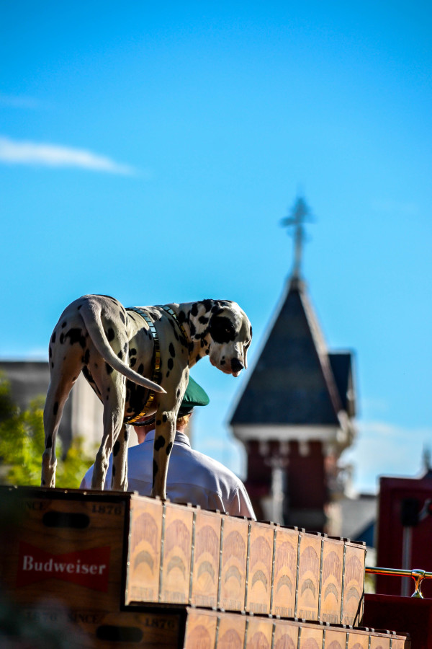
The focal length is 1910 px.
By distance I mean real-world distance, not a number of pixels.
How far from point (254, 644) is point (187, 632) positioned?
2.66 ft

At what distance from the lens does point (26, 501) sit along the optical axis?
7.34 m

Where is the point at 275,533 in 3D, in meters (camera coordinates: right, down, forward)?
(0.27, 0.95, 8.67)

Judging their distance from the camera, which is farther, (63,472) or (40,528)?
(63,472)

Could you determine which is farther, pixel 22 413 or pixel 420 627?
pixel 22 413

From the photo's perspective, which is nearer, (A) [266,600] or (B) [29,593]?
(B) [29,593]

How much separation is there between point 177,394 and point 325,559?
3.97ft

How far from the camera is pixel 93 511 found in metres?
7.24

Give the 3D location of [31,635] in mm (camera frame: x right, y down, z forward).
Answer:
(-688, 1158, 7136)

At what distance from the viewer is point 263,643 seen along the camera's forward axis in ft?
26.3

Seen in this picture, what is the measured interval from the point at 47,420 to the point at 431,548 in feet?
56.6

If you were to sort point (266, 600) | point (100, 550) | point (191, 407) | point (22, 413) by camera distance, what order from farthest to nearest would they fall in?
point (22, 413), point (191, 407), point (266, 600), point (100, 550)

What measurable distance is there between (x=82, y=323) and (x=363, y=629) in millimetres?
2276

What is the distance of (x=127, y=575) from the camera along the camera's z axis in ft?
23.4

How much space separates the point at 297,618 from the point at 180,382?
3.95 feet

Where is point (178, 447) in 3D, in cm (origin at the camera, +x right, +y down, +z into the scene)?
(-21, 67, 1049)

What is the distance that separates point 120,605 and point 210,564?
0.91 meters

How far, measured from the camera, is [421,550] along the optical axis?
2556 centimetres

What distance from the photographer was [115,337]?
840cm

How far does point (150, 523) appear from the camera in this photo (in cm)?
737

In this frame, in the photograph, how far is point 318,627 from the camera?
8797 mm

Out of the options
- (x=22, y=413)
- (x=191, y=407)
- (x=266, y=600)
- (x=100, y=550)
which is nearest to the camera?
(x=100, y=550)

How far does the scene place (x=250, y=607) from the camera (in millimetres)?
8397
